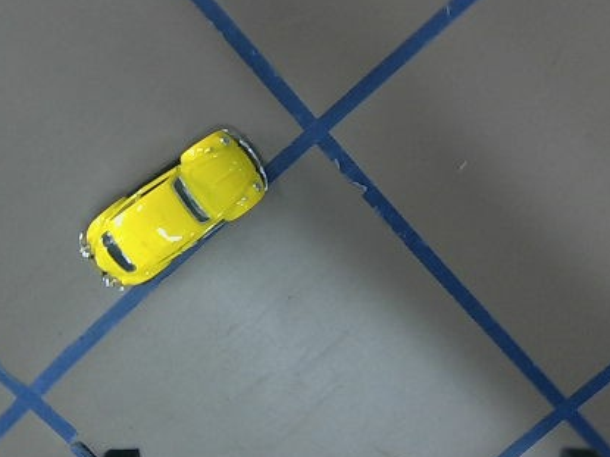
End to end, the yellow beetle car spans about 11 centimetres.
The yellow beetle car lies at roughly 37 centimetres from the camera.
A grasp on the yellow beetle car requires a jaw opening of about 4 centimetres.
